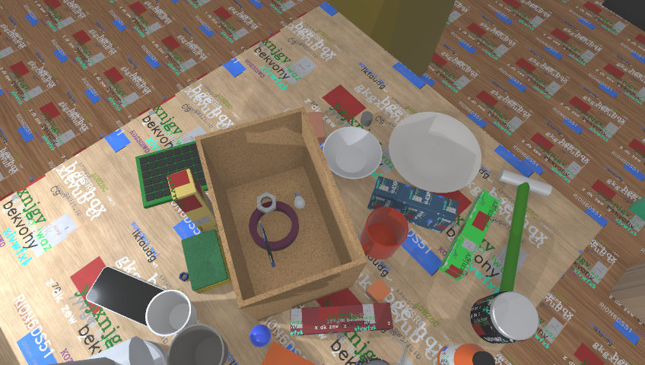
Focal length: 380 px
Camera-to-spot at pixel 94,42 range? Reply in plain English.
It's about 211.2 cm away.
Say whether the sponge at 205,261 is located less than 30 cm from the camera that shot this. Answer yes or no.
No
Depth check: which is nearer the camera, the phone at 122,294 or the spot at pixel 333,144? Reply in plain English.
The phone at 122,294 is closest.
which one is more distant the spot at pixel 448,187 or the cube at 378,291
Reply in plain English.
Probably the spot at pixel 448,187.
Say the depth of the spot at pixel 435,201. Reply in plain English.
About 75.6 cm from the camera.
